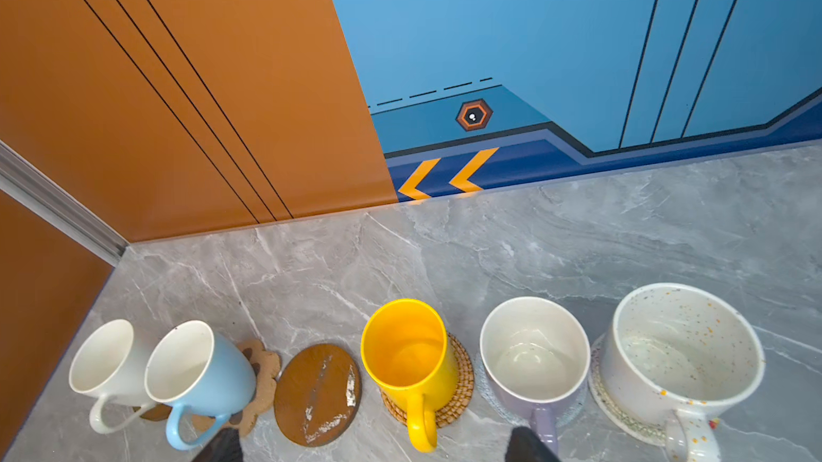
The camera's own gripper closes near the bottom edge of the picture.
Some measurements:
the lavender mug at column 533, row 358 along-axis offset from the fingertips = 21.8 cm
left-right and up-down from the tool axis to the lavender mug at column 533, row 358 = 16.3 cm to the right / 18.2 cm down
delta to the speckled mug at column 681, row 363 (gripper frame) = 28.3 cm to the right / 15.6 cm down / 18.4 cm forward
